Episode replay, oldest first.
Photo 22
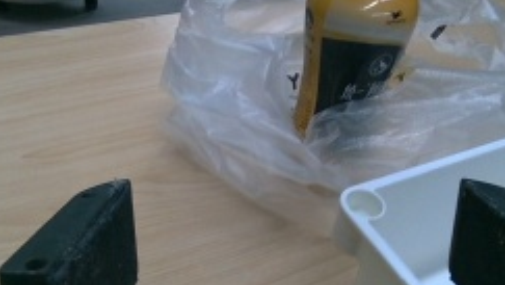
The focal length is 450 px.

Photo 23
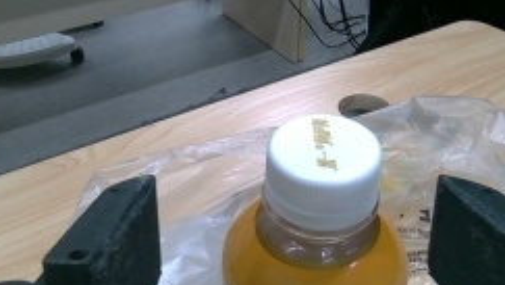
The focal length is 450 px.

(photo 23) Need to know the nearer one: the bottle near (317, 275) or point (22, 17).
bottle near (317, 275)
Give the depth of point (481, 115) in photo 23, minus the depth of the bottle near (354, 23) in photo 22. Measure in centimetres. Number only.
4.3
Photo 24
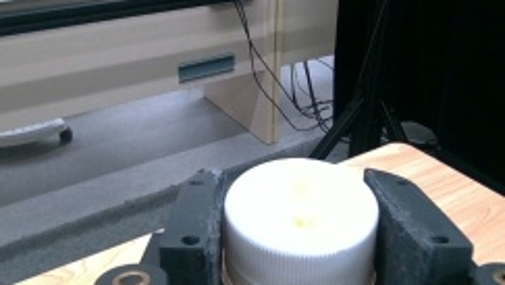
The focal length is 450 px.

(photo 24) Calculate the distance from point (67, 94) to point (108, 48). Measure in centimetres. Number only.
18.8
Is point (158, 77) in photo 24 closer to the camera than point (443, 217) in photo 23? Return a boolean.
False
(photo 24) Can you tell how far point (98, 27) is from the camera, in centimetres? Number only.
133.7
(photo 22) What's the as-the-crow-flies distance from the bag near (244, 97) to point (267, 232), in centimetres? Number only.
8.5
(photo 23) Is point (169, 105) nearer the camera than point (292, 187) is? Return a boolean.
False
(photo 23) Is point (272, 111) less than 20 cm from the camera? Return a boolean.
False
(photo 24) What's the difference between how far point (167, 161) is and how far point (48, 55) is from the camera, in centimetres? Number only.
47.1
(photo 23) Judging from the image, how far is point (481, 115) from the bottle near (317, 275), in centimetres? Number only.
19.6
